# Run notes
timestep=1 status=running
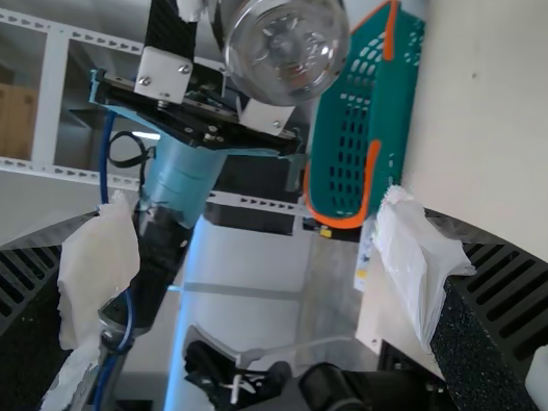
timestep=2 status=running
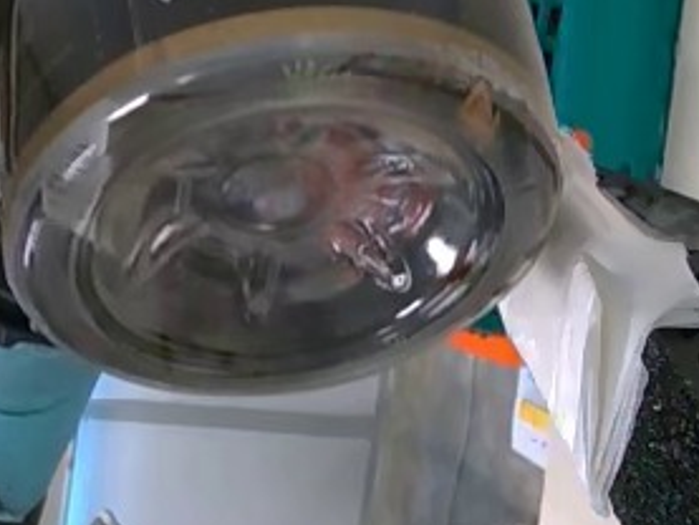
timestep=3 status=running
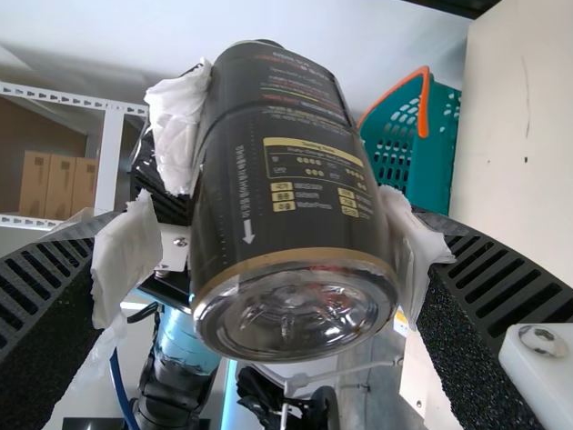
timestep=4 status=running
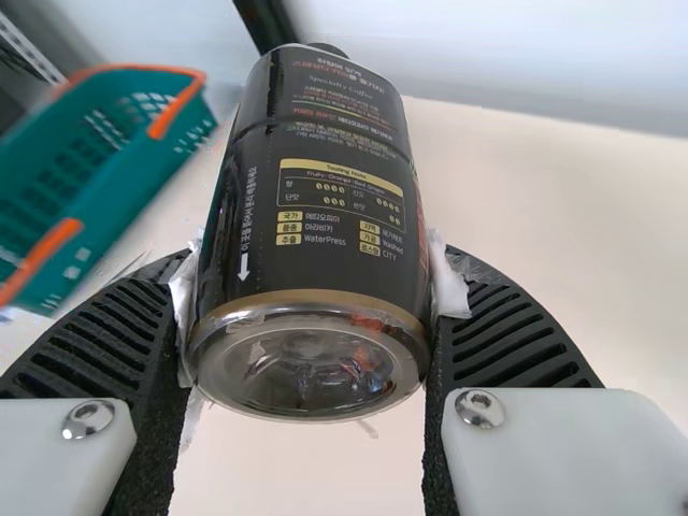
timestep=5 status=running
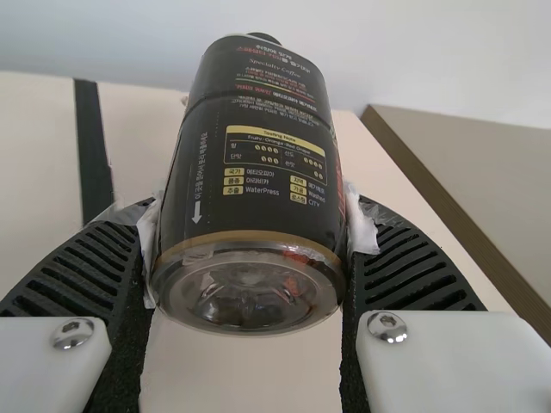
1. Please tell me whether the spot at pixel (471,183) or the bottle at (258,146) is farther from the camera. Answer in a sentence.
Between the spot at pixel (471,183) and the bottle at (258,146), the object deeper in the scene is the spot at pixel (471,183).
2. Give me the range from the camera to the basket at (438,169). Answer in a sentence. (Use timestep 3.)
The image puts the basket at (438,169) at a depth of 0.524 m.
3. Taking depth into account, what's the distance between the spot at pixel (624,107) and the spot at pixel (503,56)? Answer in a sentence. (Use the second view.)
distance from the spot at pixel (624,107) to the spot at pixel (503,56) is roughly 0.470 m
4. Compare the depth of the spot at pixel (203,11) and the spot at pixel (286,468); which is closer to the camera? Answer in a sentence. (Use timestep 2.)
Depth-wise, of the spot at pixel (203,11) and the spot at pixel (286,468), the nearer is the spot at pixel (203,11).
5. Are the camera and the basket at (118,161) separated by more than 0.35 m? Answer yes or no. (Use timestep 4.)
yes
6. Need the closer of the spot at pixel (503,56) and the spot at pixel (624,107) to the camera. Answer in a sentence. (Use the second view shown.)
For the spot at pixel (503,56) versus the spot at pixel (624,107), closer to the camera is the spot at pixel (503,56).
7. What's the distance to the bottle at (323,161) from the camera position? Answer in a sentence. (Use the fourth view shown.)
From where the picture was taken, the bottle at (323,161) is about 0.101 m away.
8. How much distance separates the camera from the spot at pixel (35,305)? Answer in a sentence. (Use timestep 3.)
The spot at pixel (35,305) has a depth from the camera of 0.073 m.
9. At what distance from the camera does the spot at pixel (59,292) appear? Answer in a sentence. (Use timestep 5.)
The z-distance from the camera to the spot at pixel (59,292) is 0.074 m.
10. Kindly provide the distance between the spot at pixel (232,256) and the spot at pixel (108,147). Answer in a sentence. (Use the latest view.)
Going straight from the spot at pixel (232,256) to the spot at pixel (108,147) covers 0.205 m.
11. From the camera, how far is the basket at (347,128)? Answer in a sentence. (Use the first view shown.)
Along the camera's viewing axis, the basket at (347,128) is 0.874 m out.
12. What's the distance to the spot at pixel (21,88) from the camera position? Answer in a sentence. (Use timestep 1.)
In camera coordinates, the spot at pixel (21,88) has a depth of 1.101 m.
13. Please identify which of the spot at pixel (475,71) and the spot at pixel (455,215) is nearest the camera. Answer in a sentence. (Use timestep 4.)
Of the two, the spot at pixel (475,71) and the spot at pixel (455,215), the one nearest the camera is the spot at pixel (455,215).
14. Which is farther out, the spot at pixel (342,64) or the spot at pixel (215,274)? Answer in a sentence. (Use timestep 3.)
Measured from the camera, the farther of the spot at pixel (342,64) and the spot at pixel (215,274) is the spot at pixel (342,64).
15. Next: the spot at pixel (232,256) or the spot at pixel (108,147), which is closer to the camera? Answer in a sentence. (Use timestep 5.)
In the comparison between the spot at pixel (232,256) and the spot at pixel (108,147), the closer to the camera is the spot at pixel (232,256).
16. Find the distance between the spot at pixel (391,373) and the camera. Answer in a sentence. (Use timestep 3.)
The z-distance from the camera to the spot at pixel (391,373) is 1.922 m.
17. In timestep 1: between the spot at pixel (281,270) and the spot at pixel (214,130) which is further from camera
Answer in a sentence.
Ranking the spot at pixel (281,270) and the spot at pixel (214,130) by depth, the farther comes out as the spot at pixel (281,270).
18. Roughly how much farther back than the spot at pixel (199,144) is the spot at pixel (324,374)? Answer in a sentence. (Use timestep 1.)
The front-to-back separation from the spot at pixel (199,144) back to the spot at pixel (324,374) is 0.191 m.
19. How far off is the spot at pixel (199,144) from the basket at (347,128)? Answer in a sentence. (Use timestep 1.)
Taking depth into account, the basket at (347,128) and the spot at pixel (199,144) are 0.612 m apart.
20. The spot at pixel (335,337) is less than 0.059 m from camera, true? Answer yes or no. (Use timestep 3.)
no
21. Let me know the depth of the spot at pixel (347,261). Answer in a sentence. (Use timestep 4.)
The spot at pixel (347,261) lies at roughly 0.088 m from the camera.
